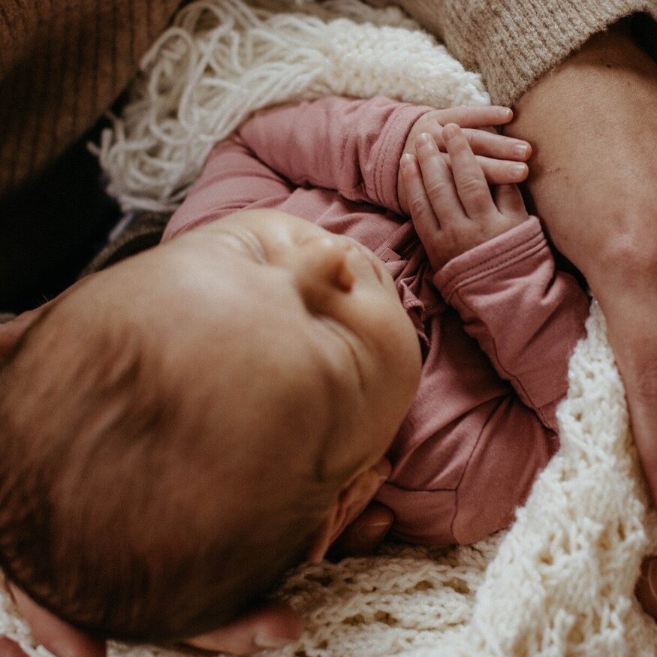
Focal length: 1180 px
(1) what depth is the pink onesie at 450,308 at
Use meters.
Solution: Around 0.415 m
